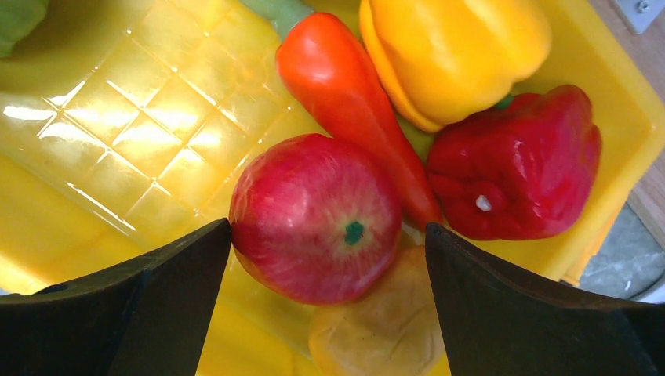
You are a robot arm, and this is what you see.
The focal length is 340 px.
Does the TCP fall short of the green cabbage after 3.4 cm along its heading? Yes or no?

Yes

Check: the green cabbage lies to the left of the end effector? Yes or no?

Yes

